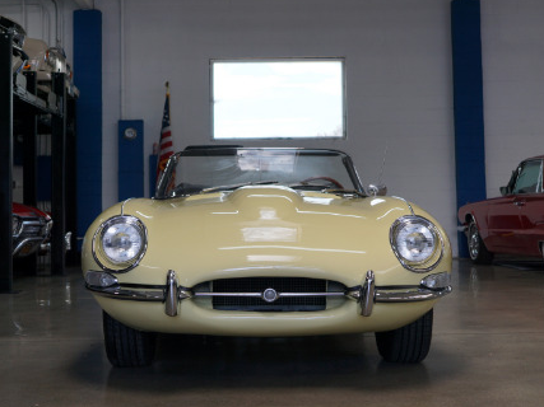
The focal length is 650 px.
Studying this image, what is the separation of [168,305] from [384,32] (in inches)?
373

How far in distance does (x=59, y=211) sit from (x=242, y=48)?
469 cm

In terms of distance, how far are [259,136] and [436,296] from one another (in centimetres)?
850

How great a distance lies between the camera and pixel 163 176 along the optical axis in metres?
3.68

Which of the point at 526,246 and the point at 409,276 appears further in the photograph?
the point at 526,246

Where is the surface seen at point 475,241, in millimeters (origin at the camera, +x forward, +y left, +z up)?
(9043, -2819, -519)

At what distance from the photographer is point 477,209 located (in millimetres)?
8661

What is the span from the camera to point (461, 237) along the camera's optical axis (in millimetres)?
10894

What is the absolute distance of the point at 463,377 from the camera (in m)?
2.78

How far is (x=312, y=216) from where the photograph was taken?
2.77 metres

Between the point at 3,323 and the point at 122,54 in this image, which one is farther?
the point at 122,54

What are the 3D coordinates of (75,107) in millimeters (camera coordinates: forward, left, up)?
(10538, 3212, 1575)

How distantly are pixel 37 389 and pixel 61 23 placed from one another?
31.7 feet

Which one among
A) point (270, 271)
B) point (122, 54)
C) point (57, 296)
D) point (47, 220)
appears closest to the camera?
point (270, 271)

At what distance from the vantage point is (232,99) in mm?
11011

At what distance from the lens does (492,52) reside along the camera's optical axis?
36.4 ft

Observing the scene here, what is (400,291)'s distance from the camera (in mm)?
2581

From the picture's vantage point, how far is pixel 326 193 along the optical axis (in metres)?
3.43

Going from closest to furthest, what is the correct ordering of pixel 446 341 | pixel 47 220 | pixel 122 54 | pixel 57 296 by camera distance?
pixel 446 341, pixel 57 296, pixel 47 220, pixel 122 54

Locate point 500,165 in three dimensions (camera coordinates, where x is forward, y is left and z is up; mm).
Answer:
(11030, -3849, 636)

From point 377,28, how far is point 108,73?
4646 millimetres

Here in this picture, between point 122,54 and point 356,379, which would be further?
point 122,54

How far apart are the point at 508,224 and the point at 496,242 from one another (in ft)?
1.71
